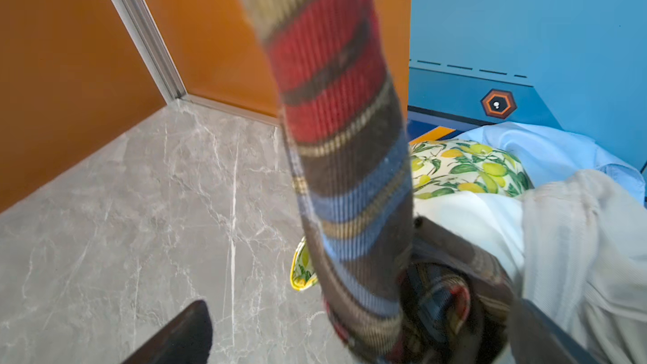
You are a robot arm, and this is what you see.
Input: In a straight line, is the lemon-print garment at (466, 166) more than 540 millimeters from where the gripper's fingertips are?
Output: No
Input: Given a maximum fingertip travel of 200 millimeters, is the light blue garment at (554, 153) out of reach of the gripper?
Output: Yes
